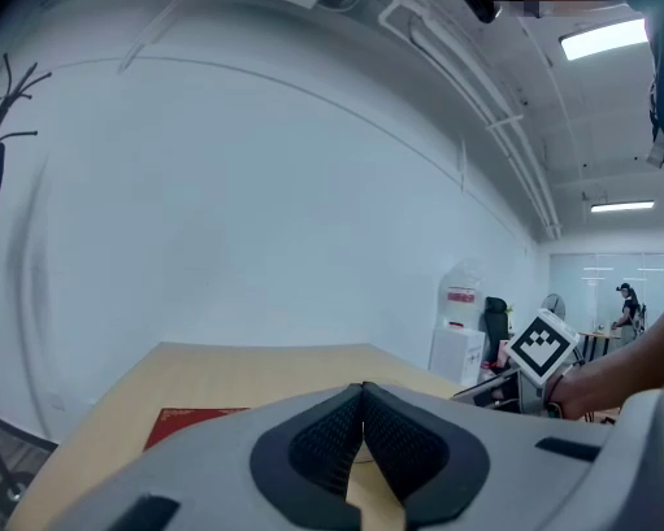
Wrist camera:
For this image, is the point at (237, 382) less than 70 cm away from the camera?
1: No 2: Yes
2
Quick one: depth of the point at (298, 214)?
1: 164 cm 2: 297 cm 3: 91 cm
3
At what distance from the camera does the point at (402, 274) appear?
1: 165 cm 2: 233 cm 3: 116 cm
3
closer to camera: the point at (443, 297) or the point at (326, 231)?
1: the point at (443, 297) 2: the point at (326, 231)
2
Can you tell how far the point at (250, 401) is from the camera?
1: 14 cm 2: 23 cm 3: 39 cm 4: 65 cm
3
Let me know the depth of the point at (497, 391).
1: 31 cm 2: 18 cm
2
